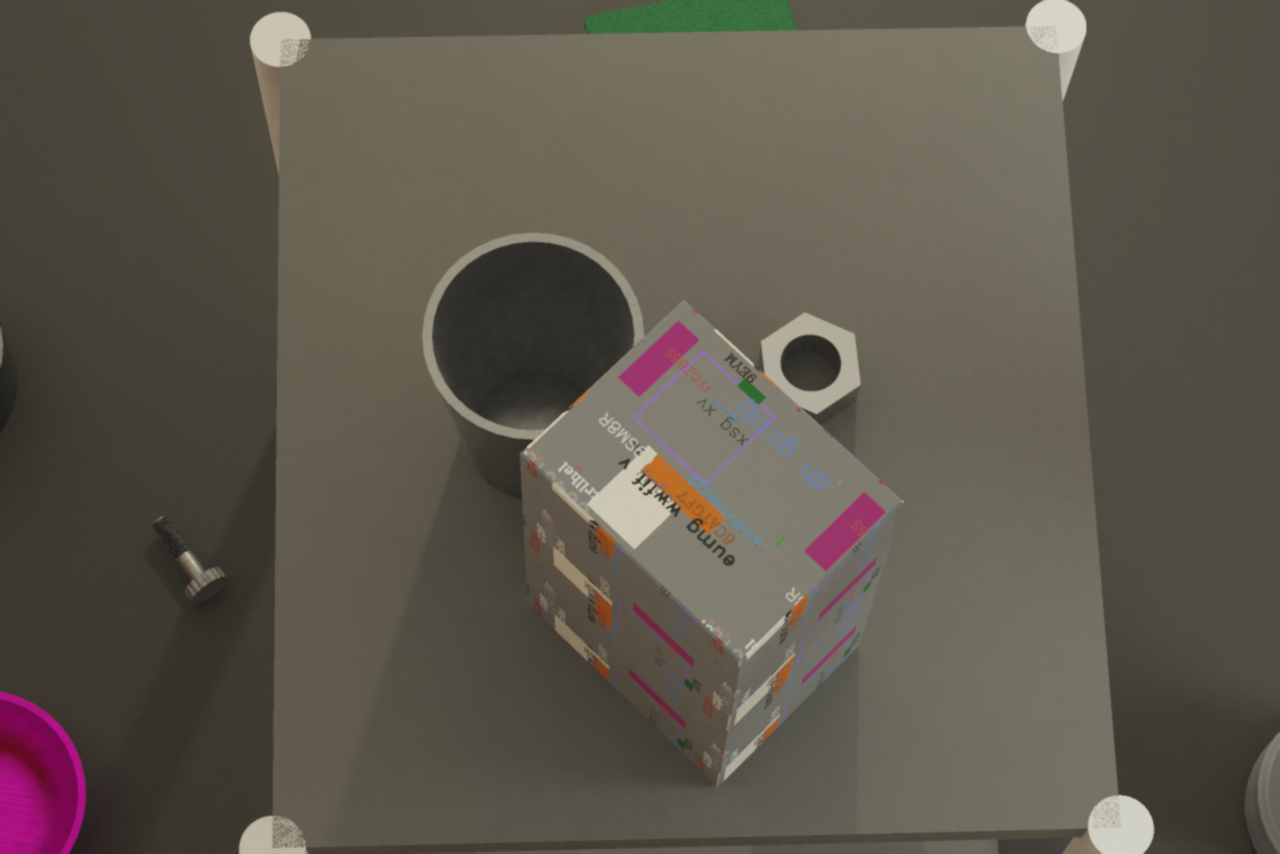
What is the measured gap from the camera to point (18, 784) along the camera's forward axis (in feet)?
4.43

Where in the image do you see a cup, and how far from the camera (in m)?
(523, 342), 1.070 m

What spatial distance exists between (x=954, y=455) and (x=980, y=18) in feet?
1.48

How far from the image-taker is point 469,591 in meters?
1.07

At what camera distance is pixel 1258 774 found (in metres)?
1.34

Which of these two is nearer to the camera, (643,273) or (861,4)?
(643,273)

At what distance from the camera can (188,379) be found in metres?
1.42

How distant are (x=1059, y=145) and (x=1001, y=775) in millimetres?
230

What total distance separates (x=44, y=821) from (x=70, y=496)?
14.7 centimetres

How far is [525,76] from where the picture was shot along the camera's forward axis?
113.2 cm

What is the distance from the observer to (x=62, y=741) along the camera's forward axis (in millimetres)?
1334

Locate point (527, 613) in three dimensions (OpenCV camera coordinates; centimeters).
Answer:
(-3.8, 6.3, 106.6)

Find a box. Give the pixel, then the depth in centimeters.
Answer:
[702,540], 91.2 centimeters

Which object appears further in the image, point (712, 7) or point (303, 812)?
point (712, 7)

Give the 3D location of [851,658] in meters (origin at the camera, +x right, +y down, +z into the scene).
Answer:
(0.071, 0.077, 1.062)

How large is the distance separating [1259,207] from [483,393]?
51.1 cm

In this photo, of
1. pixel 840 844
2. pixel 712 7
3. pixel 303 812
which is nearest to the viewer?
pixel 303 812

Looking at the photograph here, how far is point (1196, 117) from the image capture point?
1.47m

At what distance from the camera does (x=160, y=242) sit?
1.44 m
